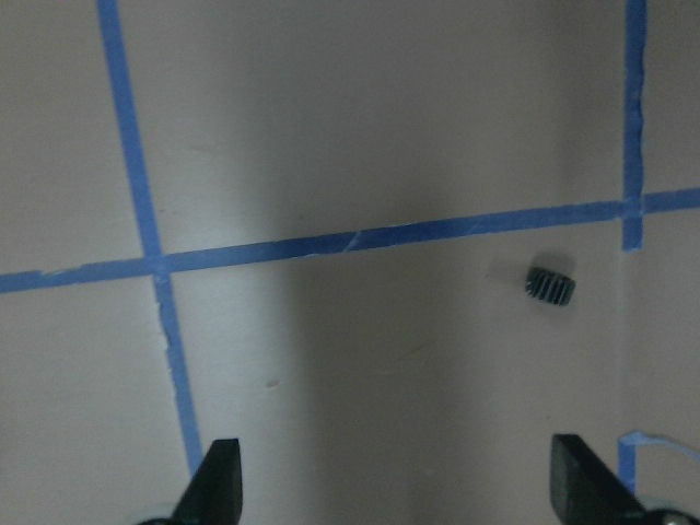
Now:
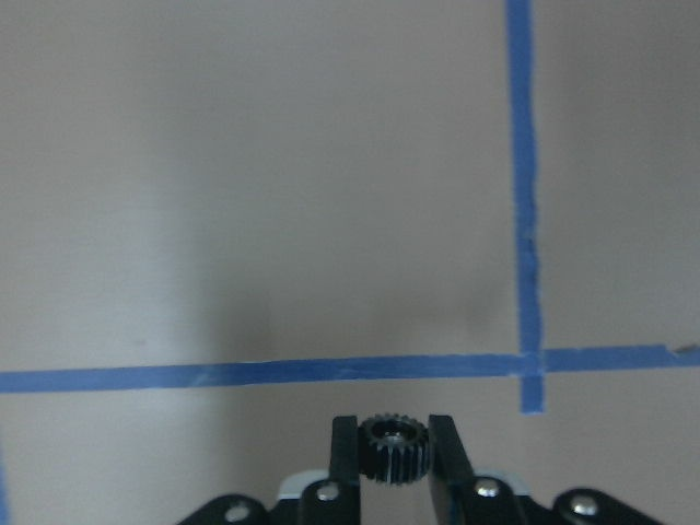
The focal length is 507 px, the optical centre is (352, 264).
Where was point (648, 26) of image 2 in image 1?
out of view
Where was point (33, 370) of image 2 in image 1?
[209, 249]
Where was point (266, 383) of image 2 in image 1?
[408, 243]
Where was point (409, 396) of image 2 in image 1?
[530, 244]
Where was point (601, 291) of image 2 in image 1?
[693, 139]
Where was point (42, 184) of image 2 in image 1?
[207, 84]
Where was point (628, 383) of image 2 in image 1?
out of view
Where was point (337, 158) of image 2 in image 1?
[465, 38]
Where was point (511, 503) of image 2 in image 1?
on the gripper
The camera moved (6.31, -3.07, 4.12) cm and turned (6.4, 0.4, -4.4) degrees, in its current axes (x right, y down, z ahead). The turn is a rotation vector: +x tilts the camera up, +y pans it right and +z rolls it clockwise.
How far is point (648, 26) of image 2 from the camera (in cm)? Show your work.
Same point in image 1: out of view, so can't triangulate
Estimated depth ≈ 19.0 cm
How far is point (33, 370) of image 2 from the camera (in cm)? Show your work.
Same point in image 1: (209, 249)
Lens distortion: small
Corrected for the turn = (209, 249) rotated by (-6.4, -0.4, 4.4) degrees = (204, 295)
Disparity in x = 204 - 33 = 171 px
Pixels from centre = 204 - 352 = -148 px
Depth = (focal length × move right - pixels from centre × move ahead) / disparity = (507 × 6.31 - (-148) × 4.12) / 171 = (3199.17 - (-609.76)) / 171 = 3808.93 / 171 = 22.3 cm
